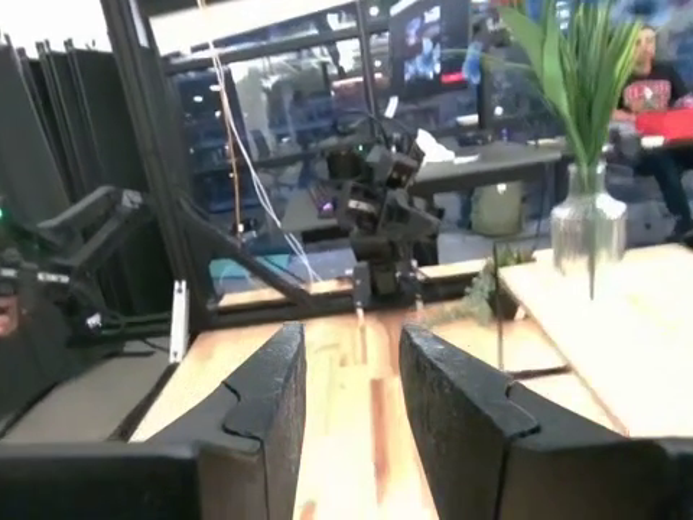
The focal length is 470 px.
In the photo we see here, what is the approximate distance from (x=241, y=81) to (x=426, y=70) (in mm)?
2590

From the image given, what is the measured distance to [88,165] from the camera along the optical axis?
2.563m

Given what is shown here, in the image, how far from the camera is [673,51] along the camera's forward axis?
117.57 inches

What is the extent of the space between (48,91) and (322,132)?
1.979 m

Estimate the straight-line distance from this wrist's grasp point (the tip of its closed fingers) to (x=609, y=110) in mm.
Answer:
379

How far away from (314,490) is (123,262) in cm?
270.8

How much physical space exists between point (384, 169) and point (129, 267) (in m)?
2.613

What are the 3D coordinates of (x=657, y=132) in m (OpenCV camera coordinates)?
(1.430, -0.591, 2.244)

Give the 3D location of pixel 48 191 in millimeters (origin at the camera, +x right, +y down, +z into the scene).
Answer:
(-1557, -359, 2326)

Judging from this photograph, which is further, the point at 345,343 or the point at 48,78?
the point at 48,78

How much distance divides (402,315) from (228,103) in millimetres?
3302

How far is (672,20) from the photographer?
2.936 metres

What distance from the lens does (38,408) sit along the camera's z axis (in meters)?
2.260

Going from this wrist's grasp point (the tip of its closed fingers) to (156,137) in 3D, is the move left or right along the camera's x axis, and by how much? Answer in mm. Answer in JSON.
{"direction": "left", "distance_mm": 325}

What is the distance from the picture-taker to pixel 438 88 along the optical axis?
1.369 meters

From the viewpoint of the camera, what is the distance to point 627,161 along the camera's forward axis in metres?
2.227

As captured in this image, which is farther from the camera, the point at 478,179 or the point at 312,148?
the point at 312,148

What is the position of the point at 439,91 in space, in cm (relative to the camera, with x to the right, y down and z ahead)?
(26.4, -48.4, 136.2)

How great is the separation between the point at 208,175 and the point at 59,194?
4.997ft

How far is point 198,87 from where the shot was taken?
3.584 m

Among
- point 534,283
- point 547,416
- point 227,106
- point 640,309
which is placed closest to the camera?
point 547,416

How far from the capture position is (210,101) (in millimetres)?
3633

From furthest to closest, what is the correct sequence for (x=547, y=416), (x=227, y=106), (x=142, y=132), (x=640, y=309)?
1. (x=227, y=106)
2. (x=142, y=132)
3. (x=640, y=309)
4. (x=547, y=416)

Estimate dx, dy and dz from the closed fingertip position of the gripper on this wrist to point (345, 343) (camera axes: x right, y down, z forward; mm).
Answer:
(-6, 116, 654)

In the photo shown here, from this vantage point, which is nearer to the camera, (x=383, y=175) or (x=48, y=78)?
(x=383, y=175)

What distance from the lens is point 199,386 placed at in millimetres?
696

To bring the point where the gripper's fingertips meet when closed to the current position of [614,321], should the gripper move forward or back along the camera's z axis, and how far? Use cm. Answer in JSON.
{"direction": "forward", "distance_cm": 30.5}
